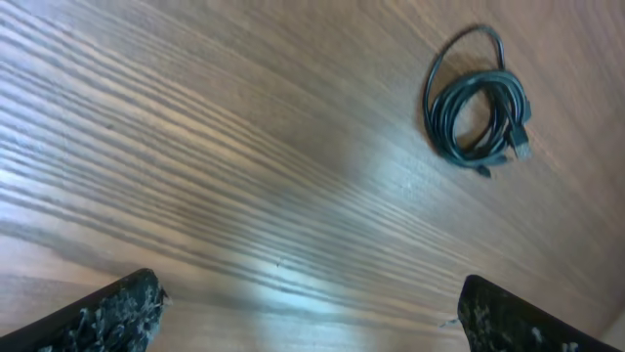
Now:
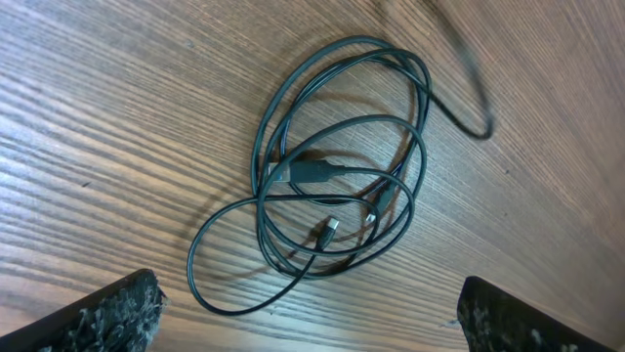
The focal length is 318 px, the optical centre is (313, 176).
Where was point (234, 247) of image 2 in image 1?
[243, 196]
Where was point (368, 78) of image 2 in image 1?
[362, 35]
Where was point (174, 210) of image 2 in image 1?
[188, 156]
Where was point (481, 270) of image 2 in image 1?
[476, 232]
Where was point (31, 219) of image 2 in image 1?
[61, 158]
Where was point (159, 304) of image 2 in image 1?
on the gripper
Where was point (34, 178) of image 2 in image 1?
[65, 119]
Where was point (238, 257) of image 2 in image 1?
[247, 206]
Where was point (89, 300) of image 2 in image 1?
on the gripper
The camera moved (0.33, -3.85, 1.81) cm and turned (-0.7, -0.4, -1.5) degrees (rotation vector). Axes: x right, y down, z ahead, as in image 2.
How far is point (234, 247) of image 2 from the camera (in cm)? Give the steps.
In image 1: (243, 196)
Lens distortion: small
With the camera's turn undone = (243, 196) rotated by (0.7, 0.4, 1.5) degrees = (245, 190)
Parallax in y = 190 − 247 = -57 px
Pixels from centre = 190 − 176 = 14 px
Depth = (focal length × move down − pixels from centre × move ahead) ÷ parallax = (318 × (-3.85) − 14 × 1.81) ÷ (-57) = (-1224.3 − 25.34) ÷ (-57) = -1249.64 ÷ (-57) = 21.9 cm
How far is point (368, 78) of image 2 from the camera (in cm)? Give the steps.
In image 1: (362, 35)
Lens distortion: small
With the camera's turn undone = (362, 35) rotated by (0.7, 0.4, 1.5) degrees = (368, 32)
Parallax in y = 32 − 78 = -46 px
Pixels from centre = 32 − 176 = -144 px
Depth = (focal length × move down − pixels from centre × move ahead) ÷ parallax = (318 × (-3.85) − (-144) × 1.81) ÷ (-46) = (-1224.3 − (-260.64)) ÷ (-46) = -963.66 ÷ (-46) = 20.9 cm
